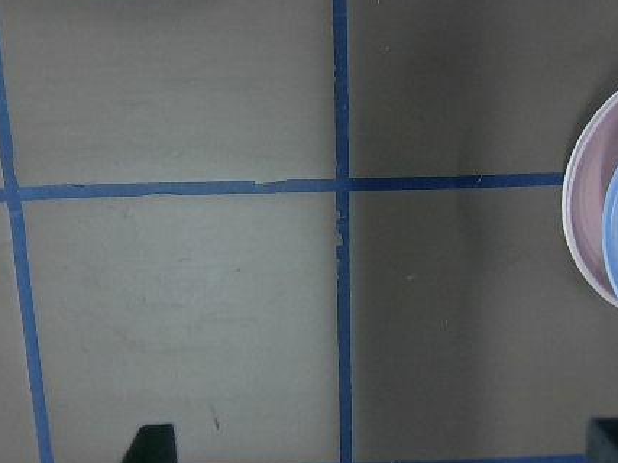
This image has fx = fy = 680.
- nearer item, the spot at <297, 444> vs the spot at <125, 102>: The spot at <125, 102>.
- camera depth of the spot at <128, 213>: 511 mm.
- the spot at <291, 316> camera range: 537 mm.
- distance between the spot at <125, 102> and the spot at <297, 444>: 308 mm.
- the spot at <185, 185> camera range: 504 mm.
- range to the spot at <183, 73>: 479 mm.
